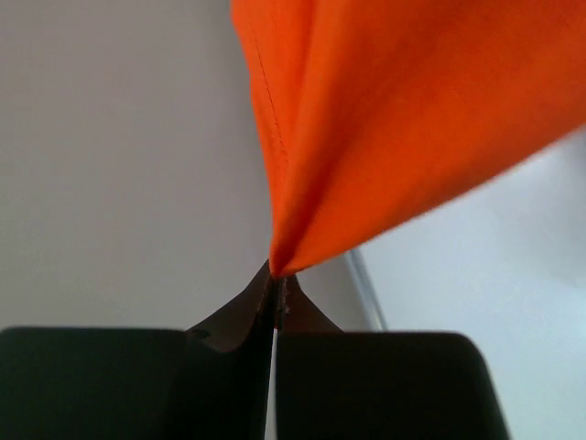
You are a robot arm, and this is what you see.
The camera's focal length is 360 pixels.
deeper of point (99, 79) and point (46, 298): point (99, 79)
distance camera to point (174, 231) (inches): 13
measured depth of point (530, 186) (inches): 9
